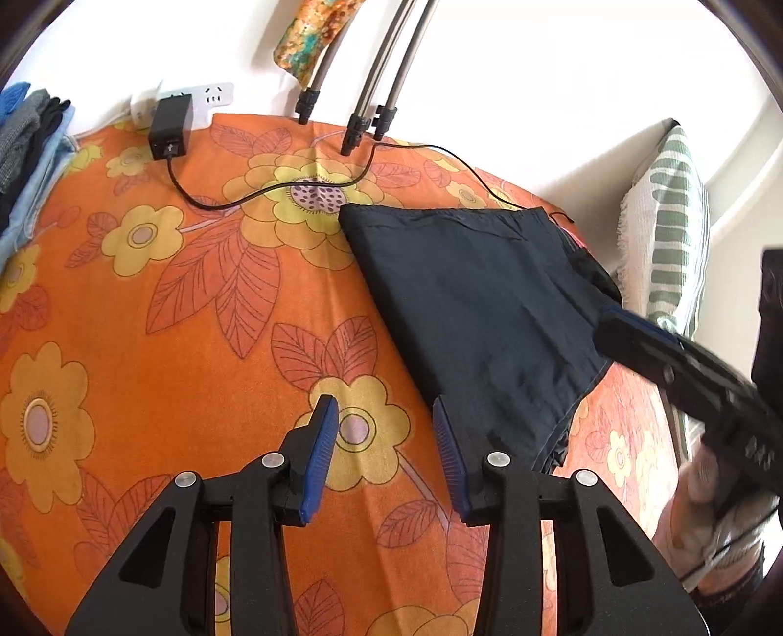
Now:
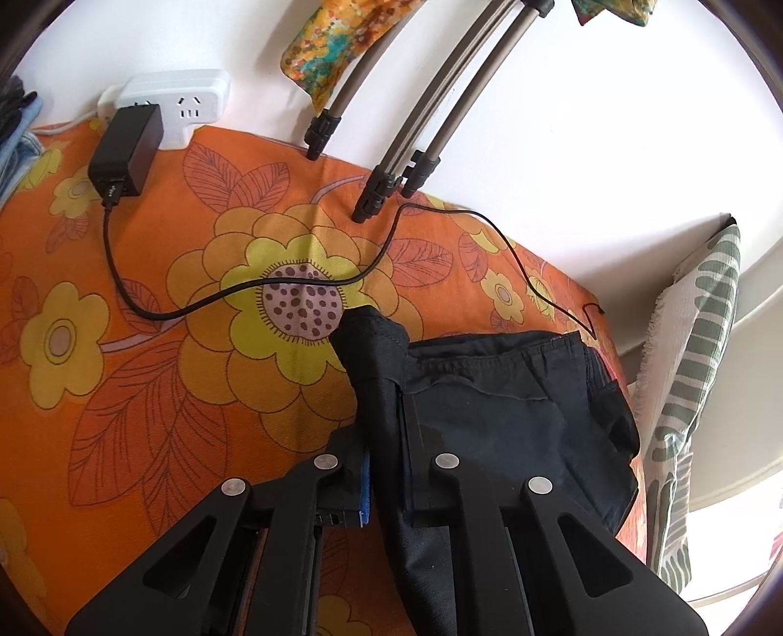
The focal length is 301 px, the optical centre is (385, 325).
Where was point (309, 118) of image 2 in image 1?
[296, 95]
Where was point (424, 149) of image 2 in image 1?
[383, 103]
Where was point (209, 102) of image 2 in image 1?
[228, 89]
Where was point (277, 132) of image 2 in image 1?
[273, 110]
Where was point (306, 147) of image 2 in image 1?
[297, 116]
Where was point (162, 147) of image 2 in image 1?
[193, 126]
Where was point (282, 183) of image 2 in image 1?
[286, 138]
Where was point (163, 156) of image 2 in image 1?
[194, 133]
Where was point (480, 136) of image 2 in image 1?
[424, 86]
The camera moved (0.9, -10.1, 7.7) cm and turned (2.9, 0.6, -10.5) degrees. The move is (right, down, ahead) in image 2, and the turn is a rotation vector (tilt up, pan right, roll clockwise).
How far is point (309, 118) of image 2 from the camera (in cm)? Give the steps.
Same point in image 1: (296, 95)
Lens distortion: too large to triangulate
Depth by eye ~ 23.4 cm
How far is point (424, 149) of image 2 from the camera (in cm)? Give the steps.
Same point in image 1: (383, 103)
Lens distortion: too large to triangulate
Depth by eye ~ 27.0 cm
